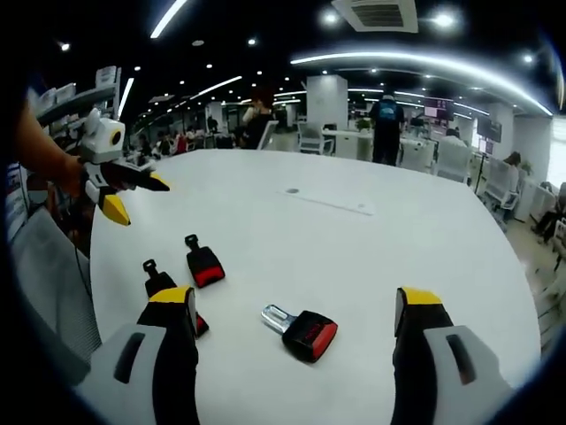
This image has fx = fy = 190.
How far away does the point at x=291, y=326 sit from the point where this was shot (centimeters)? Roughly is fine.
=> 18 centimeters
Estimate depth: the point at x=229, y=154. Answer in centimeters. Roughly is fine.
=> 142 centimeters
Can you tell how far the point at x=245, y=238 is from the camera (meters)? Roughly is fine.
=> 0.37 meters
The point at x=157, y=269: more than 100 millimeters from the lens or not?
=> yes
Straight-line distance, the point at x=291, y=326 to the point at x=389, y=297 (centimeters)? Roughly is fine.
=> 15 centimeters
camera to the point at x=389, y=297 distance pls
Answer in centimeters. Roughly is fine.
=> 22 centimeters
